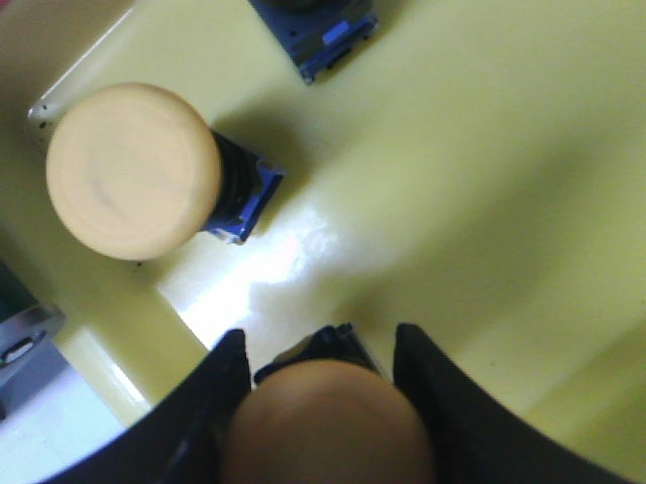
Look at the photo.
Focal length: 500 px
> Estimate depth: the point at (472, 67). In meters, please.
0.171 m
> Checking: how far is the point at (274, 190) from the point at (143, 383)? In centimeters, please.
7.5 cm
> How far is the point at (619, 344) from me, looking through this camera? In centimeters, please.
16.9 cm
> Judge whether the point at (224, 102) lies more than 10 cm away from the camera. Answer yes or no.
yes
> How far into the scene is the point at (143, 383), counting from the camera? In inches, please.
6.3 in
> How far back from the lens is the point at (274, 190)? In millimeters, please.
164 mm
